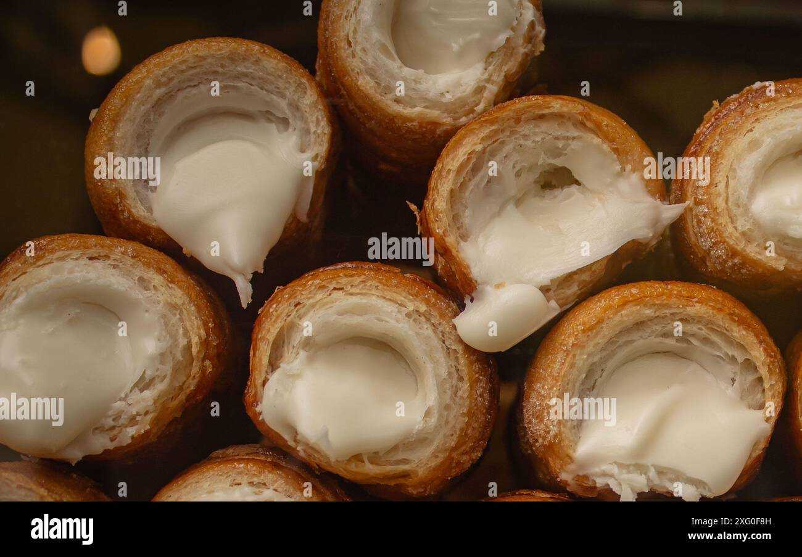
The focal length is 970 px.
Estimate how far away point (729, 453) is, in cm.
16.8
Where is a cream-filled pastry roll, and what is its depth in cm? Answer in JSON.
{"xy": [215, 155], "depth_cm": 18.1}
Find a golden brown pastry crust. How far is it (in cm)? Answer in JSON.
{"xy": [594, 319], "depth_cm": 17.3}
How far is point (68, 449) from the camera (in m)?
0.174
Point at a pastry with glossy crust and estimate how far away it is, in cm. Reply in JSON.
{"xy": [408, 337], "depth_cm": 17.3}
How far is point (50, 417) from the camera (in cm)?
16.9
